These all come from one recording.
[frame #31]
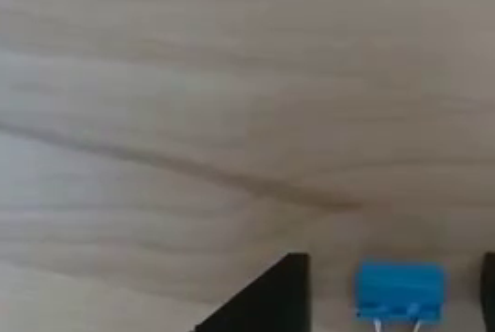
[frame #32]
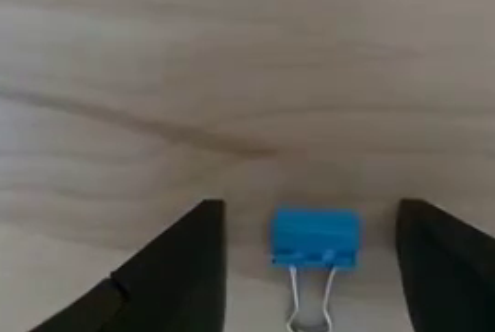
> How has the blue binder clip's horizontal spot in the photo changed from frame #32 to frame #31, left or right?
right
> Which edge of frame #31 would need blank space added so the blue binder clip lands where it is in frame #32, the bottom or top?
bottom
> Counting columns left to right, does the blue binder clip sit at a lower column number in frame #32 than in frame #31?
yes
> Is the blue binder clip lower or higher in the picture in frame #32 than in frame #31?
higher
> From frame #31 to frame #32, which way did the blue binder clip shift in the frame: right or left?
left
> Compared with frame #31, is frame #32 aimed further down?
yes
